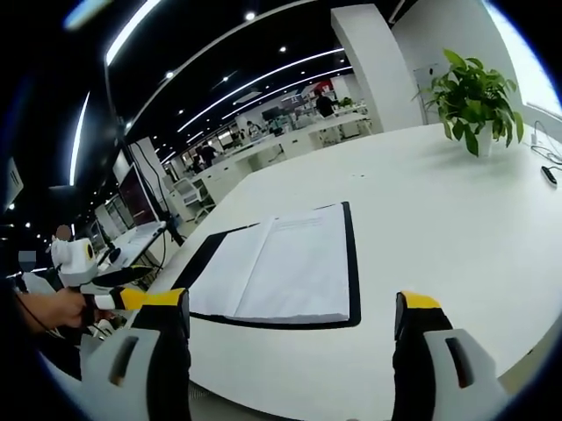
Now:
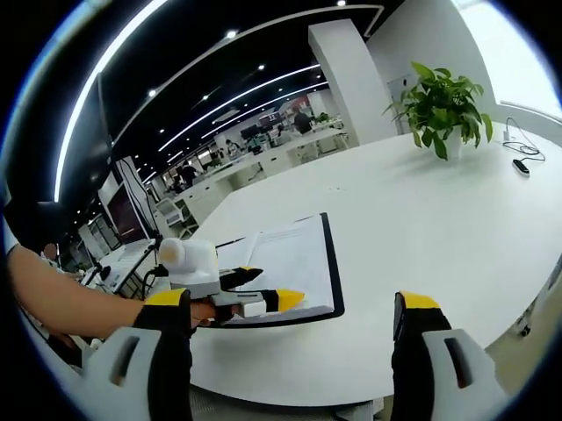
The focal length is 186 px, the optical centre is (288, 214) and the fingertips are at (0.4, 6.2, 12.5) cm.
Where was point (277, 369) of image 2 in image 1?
[281, 376]
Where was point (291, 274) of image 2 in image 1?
[306, 269]
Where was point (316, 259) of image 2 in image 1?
[334, 252]
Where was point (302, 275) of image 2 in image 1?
[318, 272]
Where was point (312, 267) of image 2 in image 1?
[329, 264]
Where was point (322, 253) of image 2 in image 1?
[341, 246]
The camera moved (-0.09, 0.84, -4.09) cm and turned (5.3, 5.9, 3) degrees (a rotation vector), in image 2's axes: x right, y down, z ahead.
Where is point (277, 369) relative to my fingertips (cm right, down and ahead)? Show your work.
In image 1: (281, 376)
Lens distortion: too large to triangulate
Depth: about 18.9 cm
Right of the camera: about -1.6 cm
Down from the camera: about 21.5 cm
Offset = (right, down, depth) - fingertips = (-1.6, 21.5, 18.9) - (0.4, 6.2, 12.5) = (-2.0, 15.3, 6.4) cm
If I closed now, would that point be between the fingertips? no
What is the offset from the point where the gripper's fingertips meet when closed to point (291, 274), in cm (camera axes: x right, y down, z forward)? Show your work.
In image 1: (306, 269)
Lens distortion: small
Corrected for the turn = (306, 269) rotated by (-5.3, -5.9, -3) degrees = (290, 287)
Disparity in y = 287 - 274 = 13 px
Pixels from centre = 287 - 214 = 73 px
Depth = (focal length * move down - pixels from centre * move ahead) / disparity = (186 * 0.84 - 73 * (-4.09)) / 13 = (156.24 - (-298.57)) / 13 = 454.81 / 13 = 35.0 cm
Right of the camera: about 0.7 cm
Down from the camera: about 11.7 cm
Offset = (right, down, depth) - fingertips = (0.7, 11.7, 35.0) - (0.4, 6.2, 12.5) = (0.3, 5.5, 22.5) cm
If I closed now, would that point be between the fingertips? no
